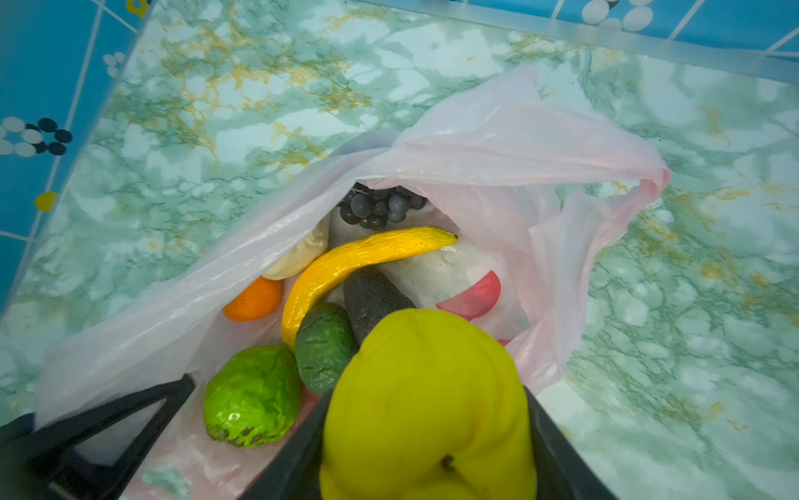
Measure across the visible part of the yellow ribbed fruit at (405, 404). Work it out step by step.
Real size ≈ 5.4 cm
Opposite edges: (330, 404), (527, 404)
Apparent size = 527 - 330 = 197 px
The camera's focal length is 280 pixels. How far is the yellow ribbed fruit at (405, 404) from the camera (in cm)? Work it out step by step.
Distance = focal length × real size / apparent size = 280 × 5.4 / 197 = 7.7 cm
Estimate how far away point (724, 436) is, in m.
0.216
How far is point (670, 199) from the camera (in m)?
0.248
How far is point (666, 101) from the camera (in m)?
0.261
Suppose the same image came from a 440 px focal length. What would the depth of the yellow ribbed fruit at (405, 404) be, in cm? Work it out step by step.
Distance = focal length × real size / apparent size = 440 × 5.4 / 197 = 12.1 cm
